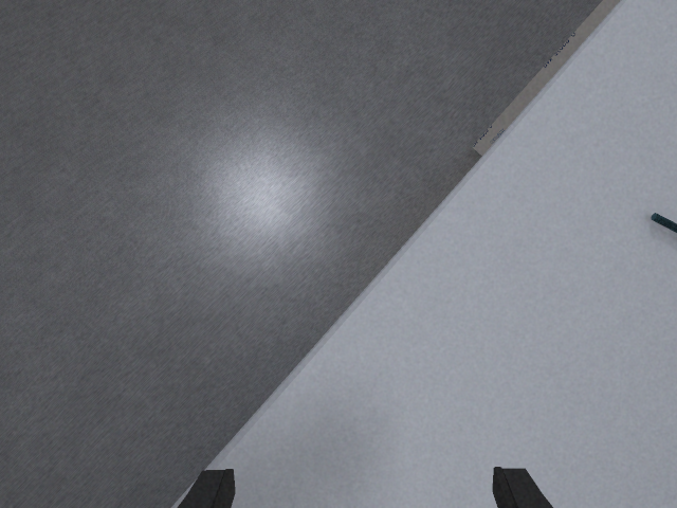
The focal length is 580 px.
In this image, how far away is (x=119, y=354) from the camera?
2.621 feet

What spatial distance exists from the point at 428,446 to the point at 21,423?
696 mm

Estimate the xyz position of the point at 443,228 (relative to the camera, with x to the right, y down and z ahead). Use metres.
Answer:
(0.047, -0.012, 0.259)

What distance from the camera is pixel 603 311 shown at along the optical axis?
0.263m

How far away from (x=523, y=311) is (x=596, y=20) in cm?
59.1

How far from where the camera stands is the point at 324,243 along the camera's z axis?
909mm

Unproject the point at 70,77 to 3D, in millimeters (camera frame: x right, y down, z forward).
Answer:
(-412, -271, 904)

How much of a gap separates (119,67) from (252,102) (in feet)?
0.697

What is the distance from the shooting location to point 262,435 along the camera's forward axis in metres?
0.217

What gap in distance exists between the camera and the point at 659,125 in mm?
304

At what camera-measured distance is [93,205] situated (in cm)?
85.2

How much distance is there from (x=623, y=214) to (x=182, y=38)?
33.81 inches

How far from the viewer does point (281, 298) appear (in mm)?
869

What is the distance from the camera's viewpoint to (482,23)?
3.648 feet

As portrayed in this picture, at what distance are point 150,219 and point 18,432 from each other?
0.327 m

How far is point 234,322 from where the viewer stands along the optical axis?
844 mm

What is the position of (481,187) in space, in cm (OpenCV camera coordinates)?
(6.7, -3.1, 27.0)
